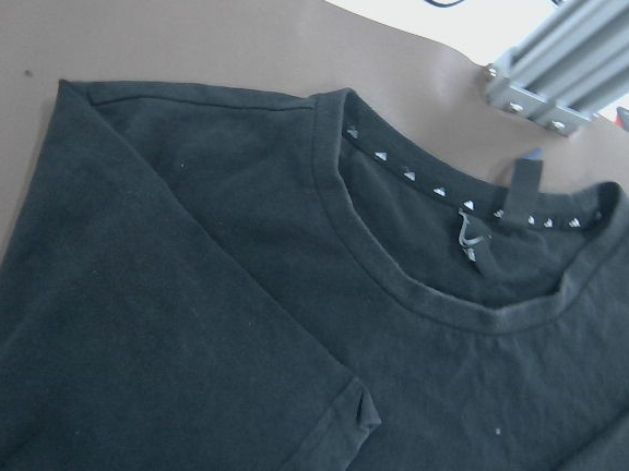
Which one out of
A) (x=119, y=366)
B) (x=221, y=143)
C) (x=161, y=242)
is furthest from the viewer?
(x=221, y=143)

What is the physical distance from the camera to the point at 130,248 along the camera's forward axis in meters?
0.236

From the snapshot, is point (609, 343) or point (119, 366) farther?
point (609, 343)

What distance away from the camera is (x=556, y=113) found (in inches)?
12.39

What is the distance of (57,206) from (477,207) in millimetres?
223

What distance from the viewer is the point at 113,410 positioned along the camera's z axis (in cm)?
21.6

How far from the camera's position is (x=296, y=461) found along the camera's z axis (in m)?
0.229

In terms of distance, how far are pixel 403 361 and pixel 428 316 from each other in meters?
0.027

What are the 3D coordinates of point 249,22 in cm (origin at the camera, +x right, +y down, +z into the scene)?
(-3.8, -12.4, 29.5)

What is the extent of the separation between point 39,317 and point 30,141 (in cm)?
8.6

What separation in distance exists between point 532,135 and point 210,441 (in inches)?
10.41

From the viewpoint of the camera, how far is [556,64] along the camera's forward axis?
0.284 metres

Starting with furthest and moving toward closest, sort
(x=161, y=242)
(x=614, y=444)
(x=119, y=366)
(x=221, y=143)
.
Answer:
(x=614, y=444), (x=221, y=143), (x=161, y=242), (x=119, y=366)

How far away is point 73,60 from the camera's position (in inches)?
10.18

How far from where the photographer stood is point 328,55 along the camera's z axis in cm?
30.4

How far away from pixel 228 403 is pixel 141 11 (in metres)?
0.212

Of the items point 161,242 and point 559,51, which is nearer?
point 161,242

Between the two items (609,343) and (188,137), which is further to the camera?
(609,343)

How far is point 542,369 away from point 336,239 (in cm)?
13.8

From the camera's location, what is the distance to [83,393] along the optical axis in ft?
0.701

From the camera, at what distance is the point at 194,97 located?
265 mm

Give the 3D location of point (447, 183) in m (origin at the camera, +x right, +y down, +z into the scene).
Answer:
(0.078, -0.030, 0.296)

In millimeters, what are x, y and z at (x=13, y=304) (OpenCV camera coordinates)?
(-125, 29, 213)
